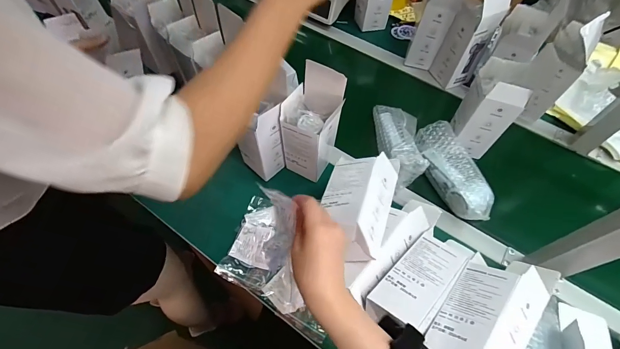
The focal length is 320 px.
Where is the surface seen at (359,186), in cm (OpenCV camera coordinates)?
(7.2, 1.8, 47.3)

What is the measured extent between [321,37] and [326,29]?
66mm

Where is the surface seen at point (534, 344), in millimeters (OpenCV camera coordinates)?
(300, 226, 428)

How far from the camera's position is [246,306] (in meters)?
1.101

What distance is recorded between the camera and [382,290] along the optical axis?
1.430ft

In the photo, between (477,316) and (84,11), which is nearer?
(477,316)

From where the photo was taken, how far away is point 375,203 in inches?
18.57

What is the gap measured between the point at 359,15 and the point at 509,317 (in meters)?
0.796

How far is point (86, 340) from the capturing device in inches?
72.57

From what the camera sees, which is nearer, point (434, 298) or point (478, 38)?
point (434, 298)

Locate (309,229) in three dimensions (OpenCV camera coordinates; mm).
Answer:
(-1, 58, 336)

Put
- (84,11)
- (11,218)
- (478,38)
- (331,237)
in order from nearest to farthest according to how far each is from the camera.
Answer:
(331,237) → (11,218) → (478,38) → (84,11)

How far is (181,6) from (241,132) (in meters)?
0.499

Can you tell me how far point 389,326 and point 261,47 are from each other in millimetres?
317

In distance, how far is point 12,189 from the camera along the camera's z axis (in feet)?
1.191

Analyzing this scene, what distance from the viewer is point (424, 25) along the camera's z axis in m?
0.741

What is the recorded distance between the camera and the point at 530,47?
628 mm

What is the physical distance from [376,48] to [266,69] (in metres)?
0.645

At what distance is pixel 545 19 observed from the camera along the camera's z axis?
2.017 feet

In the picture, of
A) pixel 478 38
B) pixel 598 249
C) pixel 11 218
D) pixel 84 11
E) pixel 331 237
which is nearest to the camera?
pixel 331 237

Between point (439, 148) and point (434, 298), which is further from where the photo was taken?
point (439, 148)

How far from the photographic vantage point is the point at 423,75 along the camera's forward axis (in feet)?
2.723

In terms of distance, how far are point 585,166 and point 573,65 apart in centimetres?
25.3
